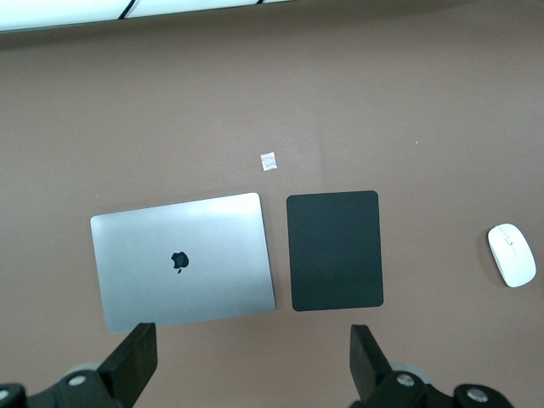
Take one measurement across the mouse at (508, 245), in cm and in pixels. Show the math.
True size ≈ 10.9 cm
Endpoints: (500, 224), (524, 284)
Size in pixels = √((524 - 500)² + (284 - 224)²) = 65 px
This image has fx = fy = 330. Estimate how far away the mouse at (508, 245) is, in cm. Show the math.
Distance from the camera = focal length · true size / size in pixels = 330 · 10.9 / 65 = 55.3 cm
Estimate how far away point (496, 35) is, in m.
0.580
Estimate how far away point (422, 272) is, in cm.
58.6
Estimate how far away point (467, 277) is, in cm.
58.6
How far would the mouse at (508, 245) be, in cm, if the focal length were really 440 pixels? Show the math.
Distance from the camera = focal length · true size / size in pixels = 440 · 10.9 / 65 = 73.8 cm
